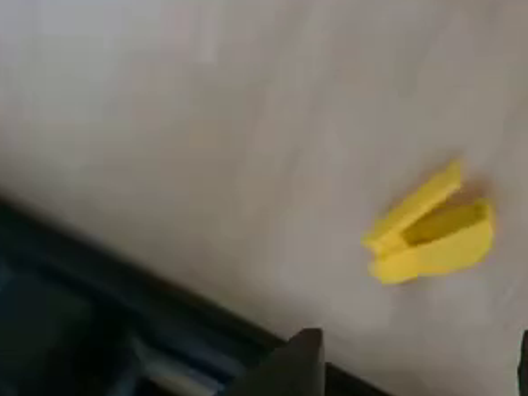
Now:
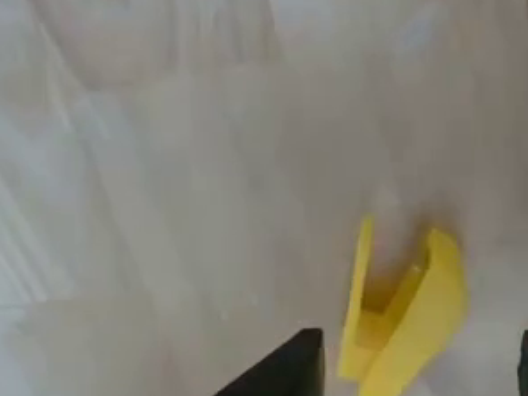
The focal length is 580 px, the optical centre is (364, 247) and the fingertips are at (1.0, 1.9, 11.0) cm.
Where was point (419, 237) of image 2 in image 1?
[475, 193]
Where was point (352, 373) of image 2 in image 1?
[380, 246]
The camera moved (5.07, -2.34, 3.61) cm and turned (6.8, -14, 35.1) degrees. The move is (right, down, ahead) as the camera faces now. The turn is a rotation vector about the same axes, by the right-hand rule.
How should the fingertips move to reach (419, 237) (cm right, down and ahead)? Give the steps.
Match in image 1: (475, 193)
Lens distortion: small
Without the rotation = (475, 193) rotated by (-6.8, 14, -35.1) degrees = (586, 155)
Shift in x = 586 - 419 = 167 px
Pixels from centre = 586 - 364 = 222 px
Depth = (focal length * move right - pixels from centre * move ahead) / shift = (580 * 5.07 - 222 * 3.61) / 167 = (2940.6 - 801.42) / 167 = 2139.18 / 167 = 12.8 cm
Right of the camera = (x - centre x) * depth / focal length = (419 - 364) * 12.8 / 580 = 1.2 cm
Down from the camera = (y - centre y) * depth / focal length = (237 - 247) * 12.8 / 580 = -0.2 cm
Offset = (right, down, depth) - fingertips = (1.2, -0.2, 12.8) - (1.0, 1.9, 11.0) = (0.2, -2.1, 1.8) cm
Between the fingers? no
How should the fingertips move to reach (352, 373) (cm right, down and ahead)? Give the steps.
Match in image 1: (380, 246)
Lens distortion: small
Without the rotation = (380, 246) rotated by (-6.8, 14, -35.1) degrees = (535, 259)
Shift in x = 535 - 352 = 183 px
Pixels from centre = 535 - 364 = 171 px
Depth = (focal length * move right - pixels from centre * move ahead) / shift = (580 * 5.07 - 171 * 3.61) / 183 = (2940.6 - 617.31) / 183 = 2323.29 / 183 = 12.7 cm
Right of the camera = (x - centre x) * depth / focal length = (352 - 364) * 12.7 / 580 = -0.3 cm
Down from the camera = (y - centre y) * depth / focal length = (373 - 247) * 12.7 / 580 = 2.8 cm
Offset = (right, down, depth) - fingertips = (-0.3, 2.8, 12.7) - (1.0, 1.9, 11.0) = (-1.3, 0.9, 1.7) cm
Between the fingers? maybe
